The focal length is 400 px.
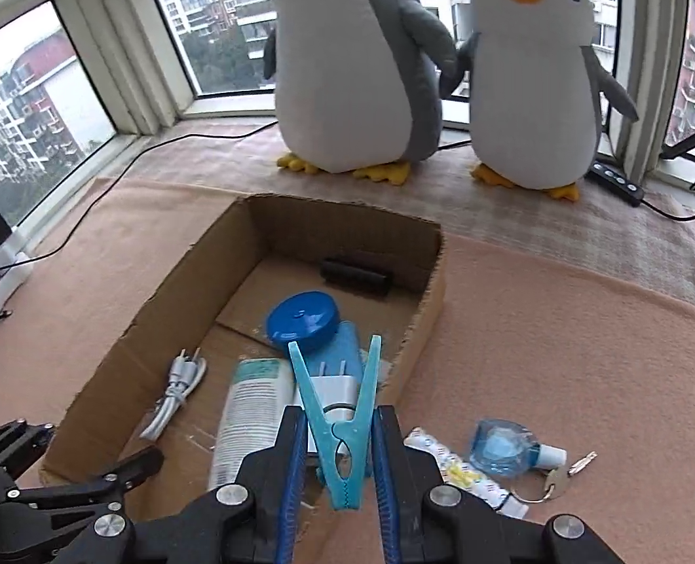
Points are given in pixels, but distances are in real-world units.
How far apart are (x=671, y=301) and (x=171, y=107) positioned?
748 mm

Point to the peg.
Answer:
(340,449)

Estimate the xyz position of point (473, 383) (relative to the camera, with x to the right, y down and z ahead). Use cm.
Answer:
(8.0, 6.3, 24.1)

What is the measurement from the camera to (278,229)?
321 millimetres

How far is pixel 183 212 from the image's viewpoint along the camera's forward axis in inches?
16.91

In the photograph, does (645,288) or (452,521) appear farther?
(645,288)

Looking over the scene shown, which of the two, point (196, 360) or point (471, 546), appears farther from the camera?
point (196, 360)

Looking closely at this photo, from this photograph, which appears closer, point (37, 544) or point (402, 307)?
point (37, 544)

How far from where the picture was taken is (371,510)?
0.201 metres

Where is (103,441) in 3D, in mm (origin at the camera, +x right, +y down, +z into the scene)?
(-170, 108, 228)

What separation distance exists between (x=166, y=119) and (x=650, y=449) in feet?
2.546

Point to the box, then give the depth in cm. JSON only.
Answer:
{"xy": [127, 344], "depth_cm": 24.0}

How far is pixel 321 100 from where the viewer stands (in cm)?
35.8

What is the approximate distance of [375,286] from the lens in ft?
0.938

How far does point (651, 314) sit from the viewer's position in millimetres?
242

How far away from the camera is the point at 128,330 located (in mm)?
240

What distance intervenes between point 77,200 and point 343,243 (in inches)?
19.75

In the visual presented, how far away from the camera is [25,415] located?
28.7cm

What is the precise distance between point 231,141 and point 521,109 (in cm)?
39.2
